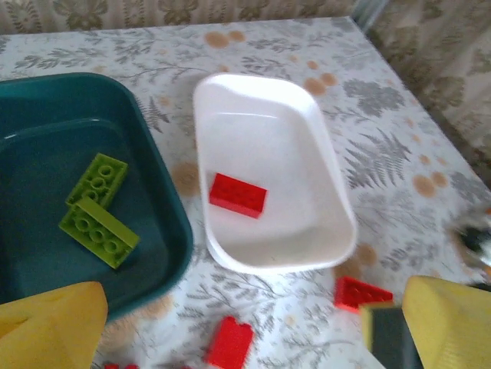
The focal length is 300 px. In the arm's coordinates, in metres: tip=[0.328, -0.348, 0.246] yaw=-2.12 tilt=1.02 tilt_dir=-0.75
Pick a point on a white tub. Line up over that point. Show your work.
White tub: pixel (337, 199)
Going straight down, the gripper lands at: (182, 339)
Error right in the image ≈ 0.155 m
Error up in the image ≈ 0.141 m
Image right, in the arm's axes = (cos(yaw), sin(yaw)) = (cos(-2.12), sin(-2.12)) = (-0.522, -0.853)
Image up, in the arm's axes = (-sin(yaw), cos(yaw)) = (0.853, -0.522)
Move = error right * image right + error up * image up = 0.155 * (-0.522, -0.853) + 0.141 * (0.853, -0.522) = (0.039, -0.206) m
Goal = tip + move = (0.328, -0.348) + (0.039, -0.206) = (0.367, -0.554) m
Length of the move = sqrt(0.039^2 + (-0.206)^2) = 0.210 m
Lined up already (within 0.02 m)? 0.210 >= 0.02, so no
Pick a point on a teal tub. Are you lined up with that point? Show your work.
Teal tub: pixel (165, 231)
Going straight down, the gripper lands at: (182, 339)
Error right in the image ≈ -0.029 m
Error up in the image ≈ 0.102 m
Image right, in the arm's axes = (cos(yaw), sin(yaw)) = (cos(-2.12), sin(-2.12)) = (-0.522, -0.853)
Image up, in the arm's axes = (-sin(yaw), cos(yaw)) = (0.853, -0.522)
Move = error right * image right + error up * image up = -0.029 * (-0.522, -0.853) + 0.102 * (0.853, -0.522) = (0.102, -0.029) m
Goal = tip + move = (0.328, -0.348) + (0.102, -0.029) = (0.430, -0.377) m
Length of the move = sqrt(0.102^2 + (-0.029)^2) = 0.106 m
Lined up (within 0.02 m)? 0.106 >= 0.02, so no
